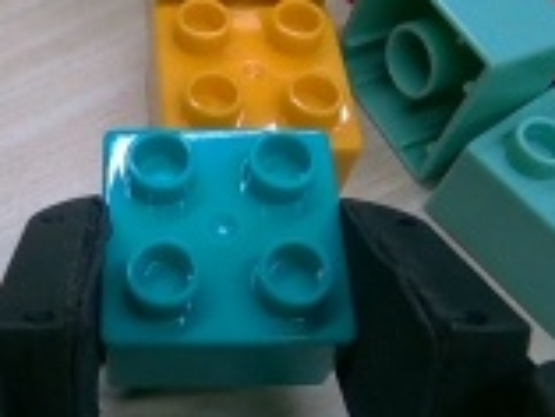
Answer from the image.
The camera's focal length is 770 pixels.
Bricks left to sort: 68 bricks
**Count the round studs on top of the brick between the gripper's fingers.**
Four studs

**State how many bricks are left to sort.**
There are 68 bricks left to sort.

**I want to know how far point [178, 54] is from the camera. [cm]**
12.8 cm.

**How far do you reckon the teal brick at [220, 266] is from point [72, 351]? [cm]**
2.5 cm.

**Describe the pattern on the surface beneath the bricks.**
Pale wood grain

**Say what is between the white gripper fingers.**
The gripper fingers are black, not white, and a teal toy brick is between them.

**Kindly provide the distance between point [178, 54] and point [263, 245]. [cm]**
4.8 cm.

**Nearer to camera: point [76, 72], or point [319, 365]?**
Point [319, 365].

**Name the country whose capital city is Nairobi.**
Nairobi is the capital of Kenya.

